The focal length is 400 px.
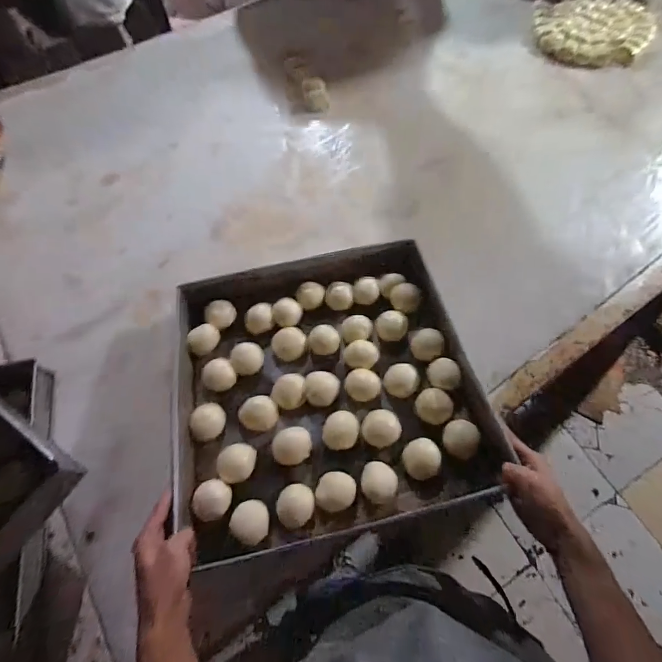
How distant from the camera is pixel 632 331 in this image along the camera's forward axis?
1564 millimetres

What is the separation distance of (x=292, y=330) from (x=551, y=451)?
124.7 centimetres

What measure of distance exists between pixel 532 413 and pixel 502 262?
1.02 meters

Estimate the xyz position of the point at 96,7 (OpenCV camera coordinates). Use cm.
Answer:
(-105.6, -146.2, 170.8)

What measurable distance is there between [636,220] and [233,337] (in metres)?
0.80

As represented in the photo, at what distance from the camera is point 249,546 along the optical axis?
50.3 centimetres

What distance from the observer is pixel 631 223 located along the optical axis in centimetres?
74.9

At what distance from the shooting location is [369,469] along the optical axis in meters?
0.53

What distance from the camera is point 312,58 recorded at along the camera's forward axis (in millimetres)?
947

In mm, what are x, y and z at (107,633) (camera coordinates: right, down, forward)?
(-273, 367, 520)

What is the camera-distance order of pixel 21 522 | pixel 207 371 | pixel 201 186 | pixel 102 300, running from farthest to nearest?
pixel 201 186
pixel 102 300
pixel 207 371
pixel 21 522

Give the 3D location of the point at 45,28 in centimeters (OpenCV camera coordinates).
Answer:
(-136.4, -145.0, 182.1)

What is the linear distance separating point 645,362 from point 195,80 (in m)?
1.81

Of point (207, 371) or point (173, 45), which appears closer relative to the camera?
point (207, 371)

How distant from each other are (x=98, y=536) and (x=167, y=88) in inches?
35.00

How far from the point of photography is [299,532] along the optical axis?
521 millimetres

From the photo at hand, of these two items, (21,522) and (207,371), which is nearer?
(21,522)

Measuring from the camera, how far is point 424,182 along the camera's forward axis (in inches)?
29.91

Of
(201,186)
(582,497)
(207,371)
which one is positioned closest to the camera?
(207,371)

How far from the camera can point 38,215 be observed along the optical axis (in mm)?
763

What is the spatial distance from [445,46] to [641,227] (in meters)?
0.65

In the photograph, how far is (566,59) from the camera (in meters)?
0.91

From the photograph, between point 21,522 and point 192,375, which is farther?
point 192,375
